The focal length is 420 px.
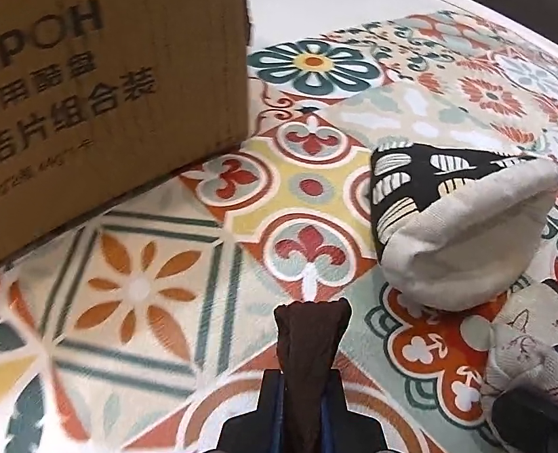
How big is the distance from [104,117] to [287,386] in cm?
12.3

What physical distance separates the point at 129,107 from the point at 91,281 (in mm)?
73

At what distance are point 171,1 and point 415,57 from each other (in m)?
0.232

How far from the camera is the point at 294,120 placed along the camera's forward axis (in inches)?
9.29

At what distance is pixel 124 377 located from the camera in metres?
0.134

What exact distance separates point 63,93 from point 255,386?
0.127 meters

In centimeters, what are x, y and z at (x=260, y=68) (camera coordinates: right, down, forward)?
(-1.4, -11.2, 28.0)

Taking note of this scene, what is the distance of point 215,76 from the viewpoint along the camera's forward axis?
0.572ft

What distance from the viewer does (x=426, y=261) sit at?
0.126 metres

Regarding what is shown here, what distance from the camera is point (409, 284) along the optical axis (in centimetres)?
12.7

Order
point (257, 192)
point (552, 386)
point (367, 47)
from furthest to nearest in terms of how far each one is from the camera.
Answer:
1. point (367, 47)
2. point (257, 192)
3. point (552, 386)

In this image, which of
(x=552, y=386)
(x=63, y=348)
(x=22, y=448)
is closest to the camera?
(x=552, y=386)

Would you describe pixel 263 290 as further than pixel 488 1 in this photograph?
No

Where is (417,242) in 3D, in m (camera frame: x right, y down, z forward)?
(0.042, 0.004, 0.121)

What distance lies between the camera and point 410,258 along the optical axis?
0.397ft

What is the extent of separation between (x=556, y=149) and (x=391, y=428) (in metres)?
0.227

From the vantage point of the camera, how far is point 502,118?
0.255m

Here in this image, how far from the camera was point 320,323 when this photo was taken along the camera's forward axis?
117 millimetres

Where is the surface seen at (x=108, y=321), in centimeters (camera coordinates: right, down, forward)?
(-6.6, 3.5, 14.9)

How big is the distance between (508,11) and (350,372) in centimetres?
61.5

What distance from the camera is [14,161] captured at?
0.138 metres

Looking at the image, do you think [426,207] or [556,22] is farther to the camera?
[556,22]

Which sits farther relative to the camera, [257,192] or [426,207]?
[257,192]
